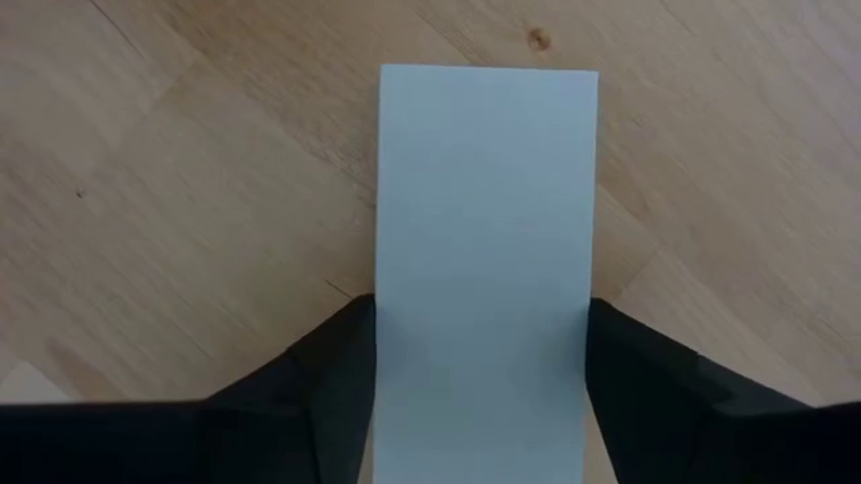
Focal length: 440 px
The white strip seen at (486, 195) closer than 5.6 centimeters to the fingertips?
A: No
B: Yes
B
